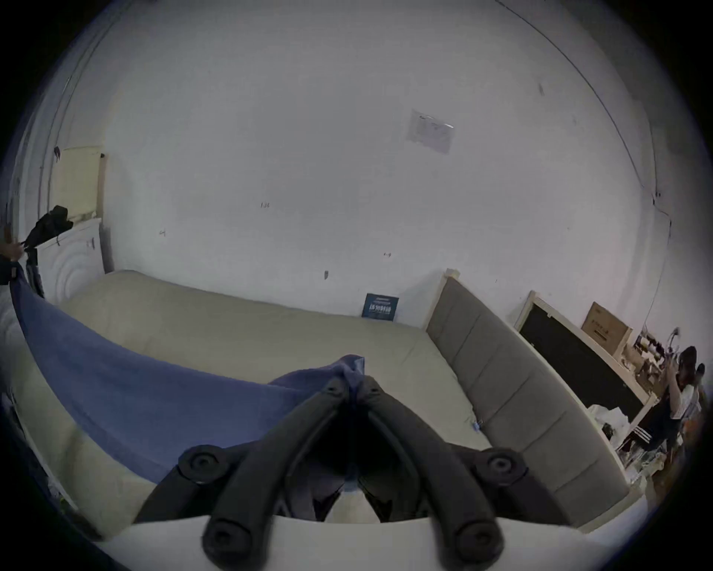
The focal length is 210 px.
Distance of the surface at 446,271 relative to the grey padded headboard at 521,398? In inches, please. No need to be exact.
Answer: 29
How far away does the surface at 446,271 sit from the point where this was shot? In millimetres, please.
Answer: 1034
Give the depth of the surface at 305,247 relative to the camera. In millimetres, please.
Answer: 955
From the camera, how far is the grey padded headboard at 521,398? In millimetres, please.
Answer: 415
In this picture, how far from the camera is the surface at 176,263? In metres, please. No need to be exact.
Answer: 0.89
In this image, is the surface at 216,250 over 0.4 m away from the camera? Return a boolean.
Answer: True
